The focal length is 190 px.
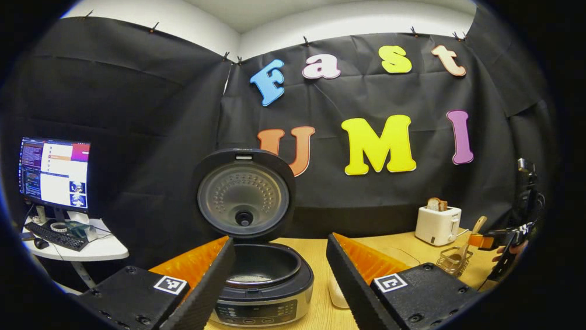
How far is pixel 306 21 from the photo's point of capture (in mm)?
1218

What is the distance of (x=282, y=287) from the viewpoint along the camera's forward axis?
8.22 inches

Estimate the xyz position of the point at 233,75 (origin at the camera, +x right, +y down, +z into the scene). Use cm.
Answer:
(-40.4, -69.5, 108.8)

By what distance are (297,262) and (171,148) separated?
0.862 meters

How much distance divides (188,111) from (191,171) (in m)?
0.382

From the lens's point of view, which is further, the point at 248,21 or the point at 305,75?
the point at 248,21

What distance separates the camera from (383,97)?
2.372ft

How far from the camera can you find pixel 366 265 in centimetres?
9.3

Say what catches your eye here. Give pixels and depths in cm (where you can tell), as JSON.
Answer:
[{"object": "rice cooker", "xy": [261, 292], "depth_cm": 19.0}, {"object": "wire chopstick holder", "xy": [453, 264]}, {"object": "dark inner pot", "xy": [263, 267], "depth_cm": 34.8}, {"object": "wooden table", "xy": [320, 327]}, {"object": "white toaster", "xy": [438, 225]}, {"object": "wooden spoon", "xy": [478, 226]}]

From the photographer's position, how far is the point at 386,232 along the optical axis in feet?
2.344

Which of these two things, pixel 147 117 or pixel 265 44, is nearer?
pixel 147 117

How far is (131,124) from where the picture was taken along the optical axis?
23.73 inches

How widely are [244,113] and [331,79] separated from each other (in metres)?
0.534

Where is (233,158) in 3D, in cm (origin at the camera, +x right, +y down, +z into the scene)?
(-10.3, -1.2, 30.8)

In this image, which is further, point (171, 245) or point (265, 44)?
point (265, 44)

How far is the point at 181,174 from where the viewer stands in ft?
2.754

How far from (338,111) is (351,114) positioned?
0.064 m

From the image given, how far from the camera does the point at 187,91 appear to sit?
0.851 metres
